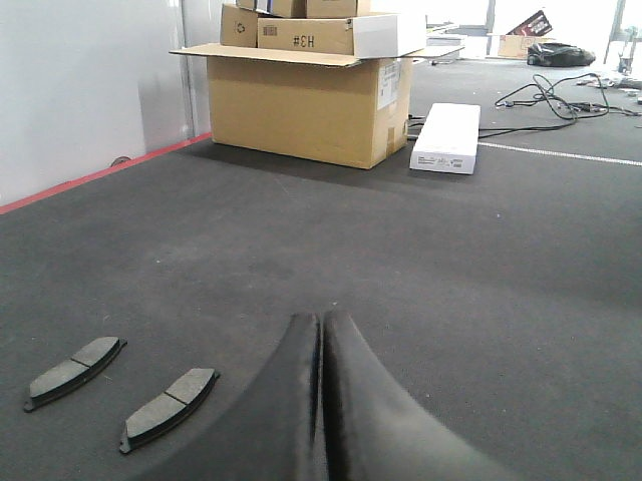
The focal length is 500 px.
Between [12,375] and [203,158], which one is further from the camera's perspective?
[203,158]

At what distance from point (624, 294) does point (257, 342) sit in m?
0.493

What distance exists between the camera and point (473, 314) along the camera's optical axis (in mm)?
626

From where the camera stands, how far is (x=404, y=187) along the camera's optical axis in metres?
1.039

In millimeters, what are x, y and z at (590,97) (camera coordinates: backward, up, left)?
(-2051, 518, -1095)

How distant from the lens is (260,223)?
0.866m

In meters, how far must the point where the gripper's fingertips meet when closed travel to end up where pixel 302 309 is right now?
0.516

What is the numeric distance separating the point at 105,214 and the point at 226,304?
1.265ft

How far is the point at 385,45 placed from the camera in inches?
37.77

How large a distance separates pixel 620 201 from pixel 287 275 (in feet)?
2.292

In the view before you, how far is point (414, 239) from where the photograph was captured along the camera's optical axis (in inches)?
32.12

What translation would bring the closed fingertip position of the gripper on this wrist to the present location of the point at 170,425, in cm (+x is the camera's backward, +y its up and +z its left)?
(-33.8, -15.5, 14.0)

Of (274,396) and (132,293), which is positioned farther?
(132,293)

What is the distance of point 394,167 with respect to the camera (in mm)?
1163

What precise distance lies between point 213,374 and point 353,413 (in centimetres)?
46.7

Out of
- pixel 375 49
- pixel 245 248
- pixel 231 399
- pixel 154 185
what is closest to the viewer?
pixel 231 399

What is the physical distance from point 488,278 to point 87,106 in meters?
0.896

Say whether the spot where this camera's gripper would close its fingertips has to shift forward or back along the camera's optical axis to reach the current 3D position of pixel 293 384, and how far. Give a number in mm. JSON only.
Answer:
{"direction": "back", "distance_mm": 37}

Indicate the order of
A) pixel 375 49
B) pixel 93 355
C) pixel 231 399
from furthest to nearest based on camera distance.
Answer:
pixel 375 49
pixel 93 355
pixel 231 399

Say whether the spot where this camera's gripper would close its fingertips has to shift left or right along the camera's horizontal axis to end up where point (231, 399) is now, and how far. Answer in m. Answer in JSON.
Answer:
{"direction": "left", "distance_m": 0.090}

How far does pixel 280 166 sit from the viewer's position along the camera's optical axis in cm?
116.4

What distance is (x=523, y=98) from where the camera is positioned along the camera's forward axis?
200.5 cm

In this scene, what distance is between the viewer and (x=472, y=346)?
56.8 centimetres

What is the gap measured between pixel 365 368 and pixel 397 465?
30 mm

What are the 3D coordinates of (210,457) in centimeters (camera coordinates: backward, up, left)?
(-6.3, -2.9, 1.4)

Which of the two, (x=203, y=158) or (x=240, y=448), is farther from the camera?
(x=203, y=158)

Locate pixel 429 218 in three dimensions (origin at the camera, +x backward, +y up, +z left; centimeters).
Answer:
(-89.7, 0.9, -19.4)
